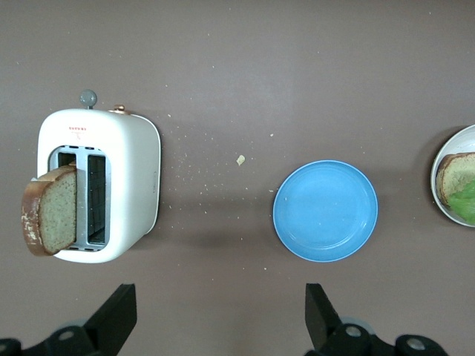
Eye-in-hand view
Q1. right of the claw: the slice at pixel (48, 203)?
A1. no

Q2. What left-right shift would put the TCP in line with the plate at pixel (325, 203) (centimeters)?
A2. That's 17.6 cm right.

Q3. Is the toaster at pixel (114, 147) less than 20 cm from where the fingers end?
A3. no

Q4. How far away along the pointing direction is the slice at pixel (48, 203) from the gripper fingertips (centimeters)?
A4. 18.4 cm ahead.

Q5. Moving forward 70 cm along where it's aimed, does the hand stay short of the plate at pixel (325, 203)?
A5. no

